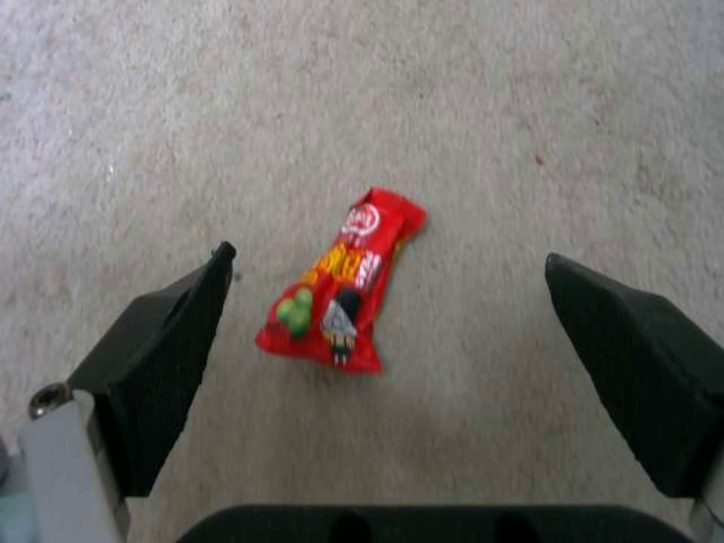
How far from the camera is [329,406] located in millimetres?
154

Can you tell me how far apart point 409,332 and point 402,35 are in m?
0.121

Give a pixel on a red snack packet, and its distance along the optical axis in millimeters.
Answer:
[343,283], 153 millimeters

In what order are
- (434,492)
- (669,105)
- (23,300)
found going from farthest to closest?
(23,300)
(669,105)
(434,492)

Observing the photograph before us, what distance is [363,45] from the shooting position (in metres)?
0.199

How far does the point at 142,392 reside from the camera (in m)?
0.077

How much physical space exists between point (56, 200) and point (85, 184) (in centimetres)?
1.7

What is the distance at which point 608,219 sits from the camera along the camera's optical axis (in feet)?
0.510

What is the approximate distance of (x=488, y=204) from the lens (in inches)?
6.51

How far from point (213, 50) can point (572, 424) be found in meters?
0.232

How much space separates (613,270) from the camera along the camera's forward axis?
150 mm

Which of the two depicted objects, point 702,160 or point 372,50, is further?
point 372,50

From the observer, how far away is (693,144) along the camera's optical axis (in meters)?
0.158

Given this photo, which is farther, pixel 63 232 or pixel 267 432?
pixel 63 232

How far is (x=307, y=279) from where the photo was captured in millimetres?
156

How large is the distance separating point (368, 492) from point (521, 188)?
0.118 metres

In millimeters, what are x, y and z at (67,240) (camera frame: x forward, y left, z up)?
(197, 160, 13)

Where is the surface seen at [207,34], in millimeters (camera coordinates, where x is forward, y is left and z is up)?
(219, 93, 107)
